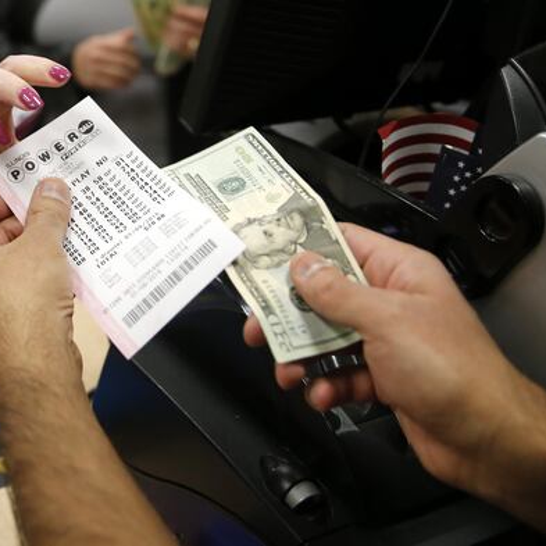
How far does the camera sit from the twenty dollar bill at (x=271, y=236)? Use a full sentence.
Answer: From the viewpoint of this photo, the twenty dollar bill at (x=271, y=236) is 79.4cm away.
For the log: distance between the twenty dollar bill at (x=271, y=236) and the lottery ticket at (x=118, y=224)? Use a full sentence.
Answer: The distance of the twenty dollar bill at (x=271, y=236) from the lottery ticket at (x=118, y=224) is about 9.9cm.
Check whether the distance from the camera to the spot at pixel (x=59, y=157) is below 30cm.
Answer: no
